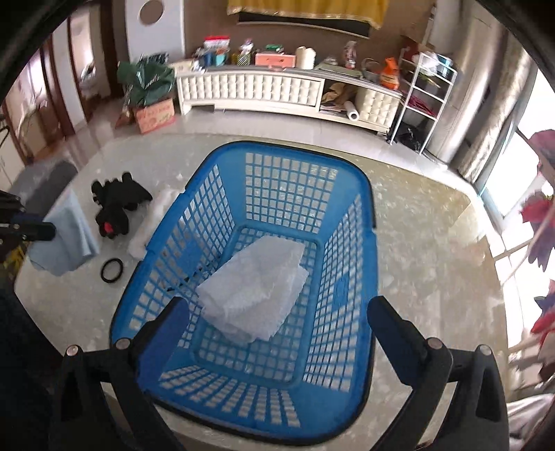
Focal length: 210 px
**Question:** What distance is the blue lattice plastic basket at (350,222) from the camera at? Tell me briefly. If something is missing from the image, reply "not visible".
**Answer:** The blue lattice plastic basket at (350,222) sits 0.222m from the camera.

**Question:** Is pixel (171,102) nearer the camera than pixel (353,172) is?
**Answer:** No

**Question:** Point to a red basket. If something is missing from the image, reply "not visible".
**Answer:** not visible

